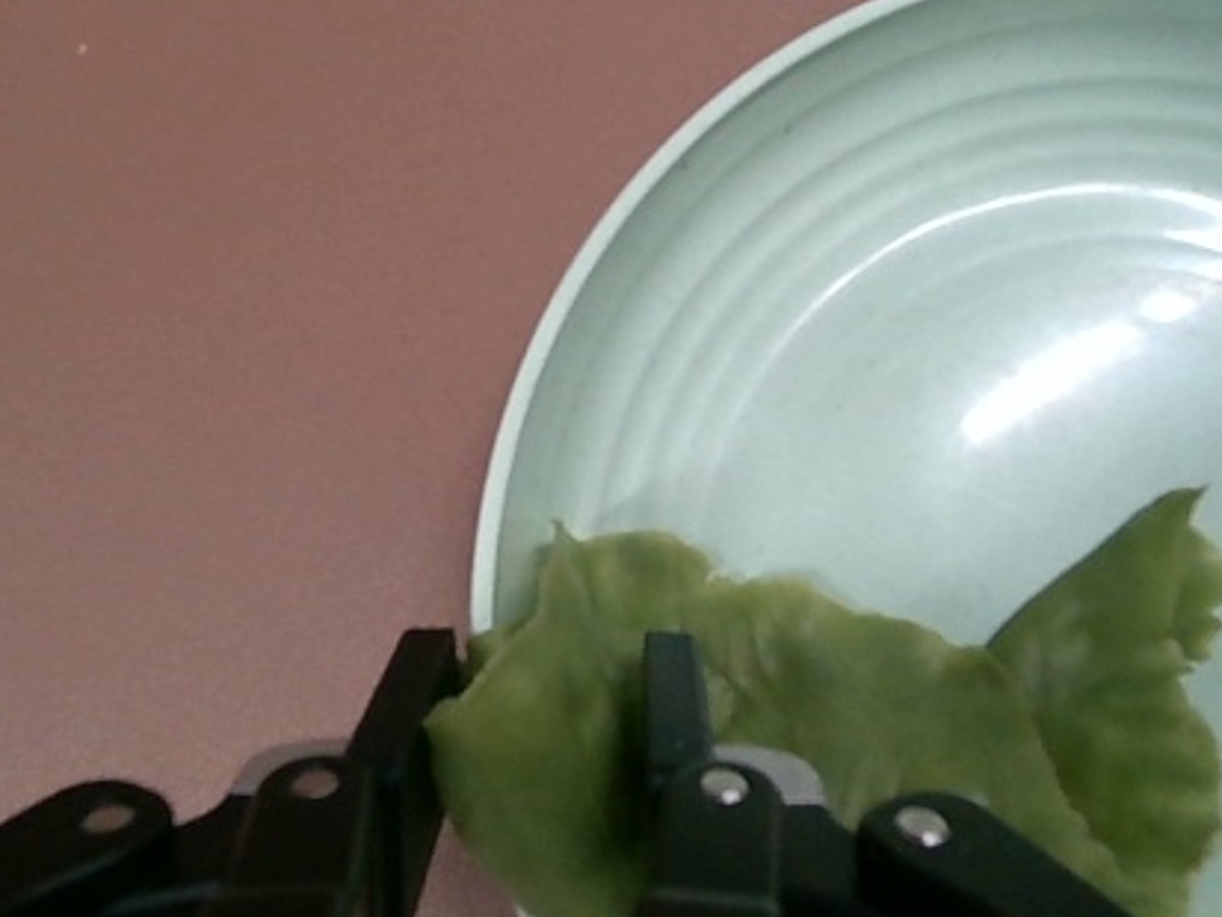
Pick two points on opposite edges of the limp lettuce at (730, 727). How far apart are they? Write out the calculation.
Physical size ≈ 10.3 cm
Edges: (430, 735), (1202, 715)
Size in the image = √((1202 - 430)² + (735 - 715)²) = 772 px
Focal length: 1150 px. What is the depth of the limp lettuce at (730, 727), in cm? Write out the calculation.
Depth = focal length · physical size / size in the image = 1150 · 10.3 / 772 = 15.3 cm
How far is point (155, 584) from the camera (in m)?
0.190
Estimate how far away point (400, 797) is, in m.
0.129
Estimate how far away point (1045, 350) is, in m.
0.182
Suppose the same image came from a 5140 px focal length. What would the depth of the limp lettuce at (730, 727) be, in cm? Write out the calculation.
Depth = focal length · physical size / size in the image = 5140 · 10.3 / 772 = 68.6 cm
